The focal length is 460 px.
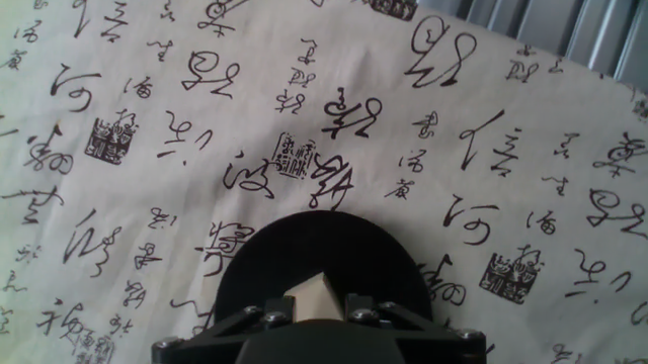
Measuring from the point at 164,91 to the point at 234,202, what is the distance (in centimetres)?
9.7

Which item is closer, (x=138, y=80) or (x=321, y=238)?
(x=321, y=238)

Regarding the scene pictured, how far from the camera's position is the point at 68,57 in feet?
1.120

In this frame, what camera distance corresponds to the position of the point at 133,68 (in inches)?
13.34

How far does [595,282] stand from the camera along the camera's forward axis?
1.037 ft

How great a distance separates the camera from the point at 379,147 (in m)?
0.330

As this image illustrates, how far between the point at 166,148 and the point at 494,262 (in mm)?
249

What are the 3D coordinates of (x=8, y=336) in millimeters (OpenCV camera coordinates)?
(-233, 116, 334)

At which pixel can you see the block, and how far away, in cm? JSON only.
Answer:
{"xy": [315, 296], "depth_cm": 28.4}

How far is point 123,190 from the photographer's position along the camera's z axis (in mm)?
336

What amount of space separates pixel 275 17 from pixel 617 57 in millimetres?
256

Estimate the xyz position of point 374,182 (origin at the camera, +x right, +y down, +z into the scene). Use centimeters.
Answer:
(3.4, 0.3, 32.9)

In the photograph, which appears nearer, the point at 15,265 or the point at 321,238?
the point at 321,238

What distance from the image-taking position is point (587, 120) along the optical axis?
1.057ft

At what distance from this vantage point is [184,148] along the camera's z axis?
0.334 meters

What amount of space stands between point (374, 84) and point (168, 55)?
0.153 metres

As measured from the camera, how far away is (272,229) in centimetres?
31.2

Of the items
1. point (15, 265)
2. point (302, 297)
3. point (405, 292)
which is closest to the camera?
point (302, 297)
